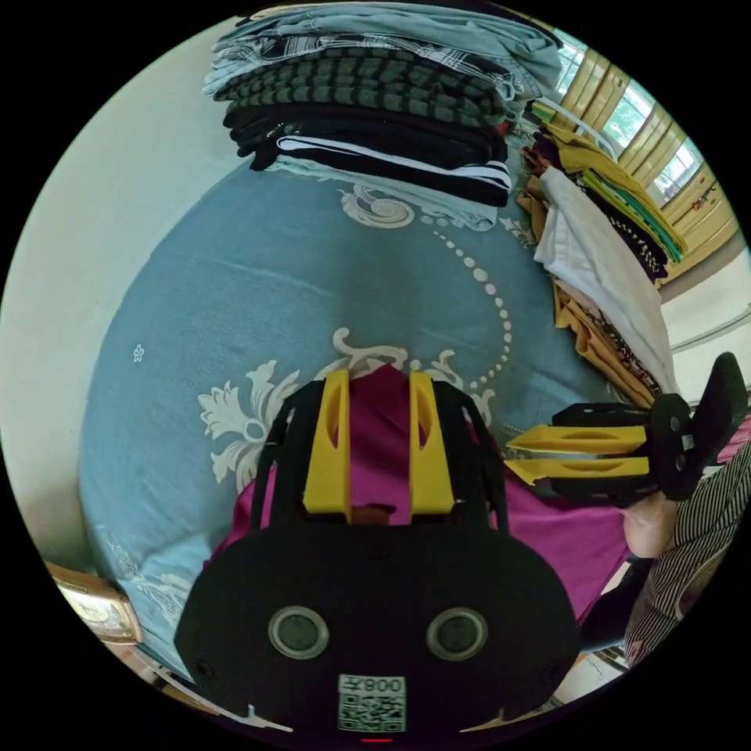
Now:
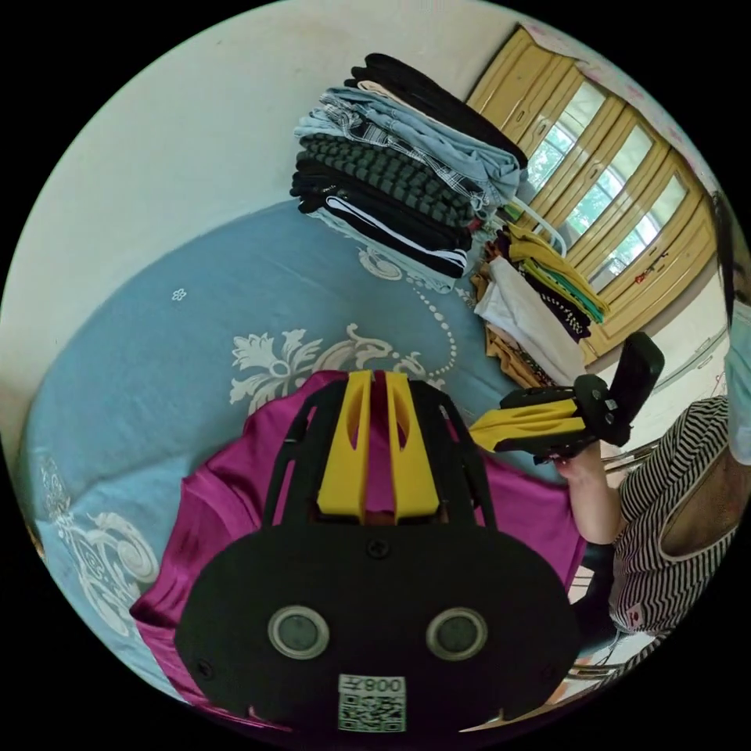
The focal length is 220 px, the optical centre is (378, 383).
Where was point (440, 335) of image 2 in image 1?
[485, 309]
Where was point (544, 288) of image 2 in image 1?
[613, 210]
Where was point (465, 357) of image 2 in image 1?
[524, 339]
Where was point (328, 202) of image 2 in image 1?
[282, 145]
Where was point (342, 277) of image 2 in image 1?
[318, 247]
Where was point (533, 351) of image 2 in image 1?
[619, 321]
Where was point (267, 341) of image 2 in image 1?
[231, 393]
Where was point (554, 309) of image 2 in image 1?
[627, 239]
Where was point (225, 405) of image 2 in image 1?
[214, 484]
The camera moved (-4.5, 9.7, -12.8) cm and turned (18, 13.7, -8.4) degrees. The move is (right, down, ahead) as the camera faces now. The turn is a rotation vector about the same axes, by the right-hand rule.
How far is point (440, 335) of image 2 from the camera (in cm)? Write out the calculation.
Same point in image 1: (485, 309)
Lens distortion: too large to triangulate
Depth by eye ≈ 39.7 cm
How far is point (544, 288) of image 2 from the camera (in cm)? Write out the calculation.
Same point in image 1: (613, 210)
Lens distortion: too large to triangulate
Depth by eye ≈ 56.0 cm
